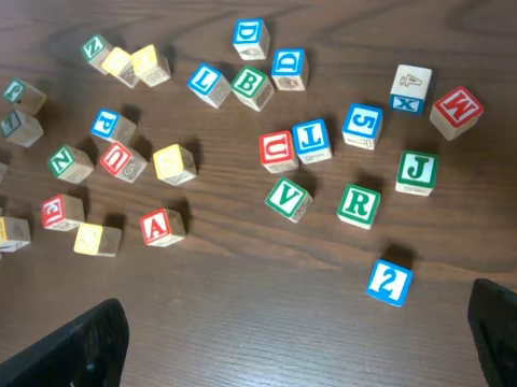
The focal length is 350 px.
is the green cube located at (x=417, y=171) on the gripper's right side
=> yes
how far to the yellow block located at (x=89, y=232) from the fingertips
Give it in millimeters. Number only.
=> 336
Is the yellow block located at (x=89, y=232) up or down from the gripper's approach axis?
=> down
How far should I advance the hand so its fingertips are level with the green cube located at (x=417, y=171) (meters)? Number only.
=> 0.203
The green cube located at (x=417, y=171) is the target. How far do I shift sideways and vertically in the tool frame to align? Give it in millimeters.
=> right: 109; down: 35
